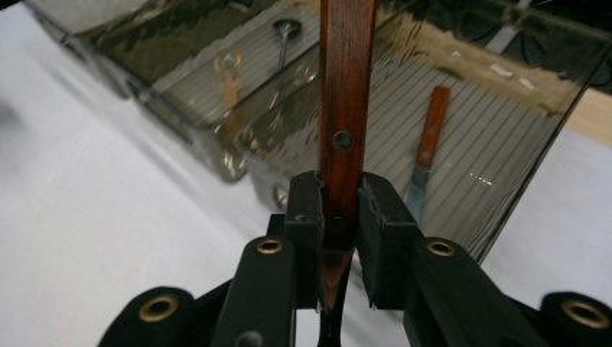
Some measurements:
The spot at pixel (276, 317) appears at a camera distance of 5.1 centimetres.
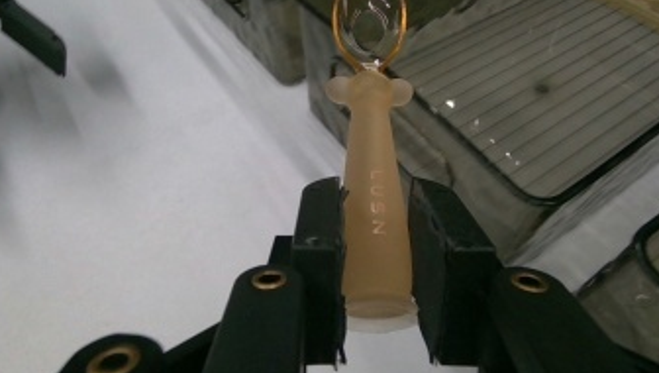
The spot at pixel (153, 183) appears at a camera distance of 23.7 centimetres.
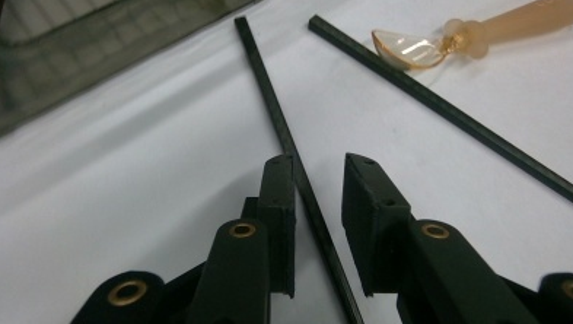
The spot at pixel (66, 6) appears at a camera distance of 15.7 centimetres.
